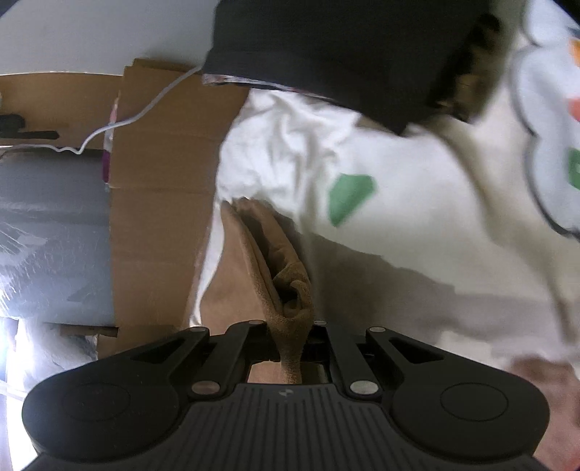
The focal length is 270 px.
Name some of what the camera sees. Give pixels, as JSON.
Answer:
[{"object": "white cable", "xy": [133, 119]}]

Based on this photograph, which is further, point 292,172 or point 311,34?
point 292,172

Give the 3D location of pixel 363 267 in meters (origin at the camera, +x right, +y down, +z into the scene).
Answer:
(0.056, 0.016, 0.194)

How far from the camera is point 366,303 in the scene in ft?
0.62

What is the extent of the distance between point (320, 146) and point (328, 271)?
11.5cm

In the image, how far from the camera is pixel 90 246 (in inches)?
21.32

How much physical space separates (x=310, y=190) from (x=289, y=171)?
0.05 m

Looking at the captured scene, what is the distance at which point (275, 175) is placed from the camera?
304 millimetres

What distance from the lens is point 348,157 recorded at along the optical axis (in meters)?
0.20

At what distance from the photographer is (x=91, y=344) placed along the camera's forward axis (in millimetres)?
692

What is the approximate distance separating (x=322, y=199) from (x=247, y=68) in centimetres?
12.7

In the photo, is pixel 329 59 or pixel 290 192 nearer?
pixel 329 59

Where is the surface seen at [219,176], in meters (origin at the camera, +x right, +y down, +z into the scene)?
(-0.114, -0.115, 0.428)

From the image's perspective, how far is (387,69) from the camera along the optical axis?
116 millimetres

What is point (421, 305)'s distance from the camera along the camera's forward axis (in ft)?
0.49

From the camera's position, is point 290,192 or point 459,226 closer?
point 459,226

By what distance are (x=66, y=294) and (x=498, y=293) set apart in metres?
0.91

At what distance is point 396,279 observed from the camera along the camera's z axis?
16.8cm
